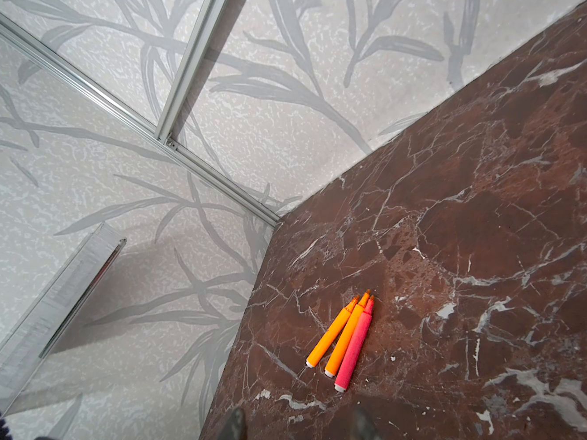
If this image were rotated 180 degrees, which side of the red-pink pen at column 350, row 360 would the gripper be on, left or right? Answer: right
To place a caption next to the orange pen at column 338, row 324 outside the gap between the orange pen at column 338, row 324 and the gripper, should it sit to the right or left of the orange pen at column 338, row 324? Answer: right
